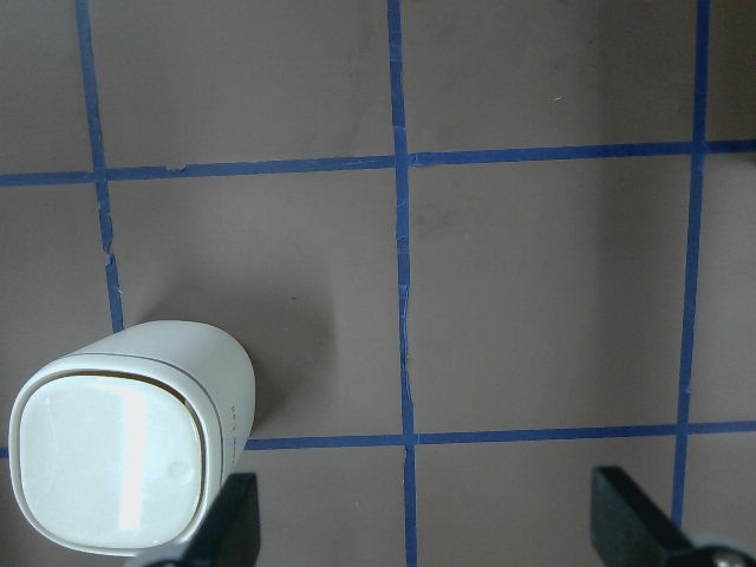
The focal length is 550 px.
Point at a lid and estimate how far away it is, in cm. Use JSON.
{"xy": [111, 448], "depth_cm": 33.4}
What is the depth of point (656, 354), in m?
0.46
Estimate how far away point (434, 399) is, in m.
0.47
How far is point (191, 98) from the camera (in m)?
0.43
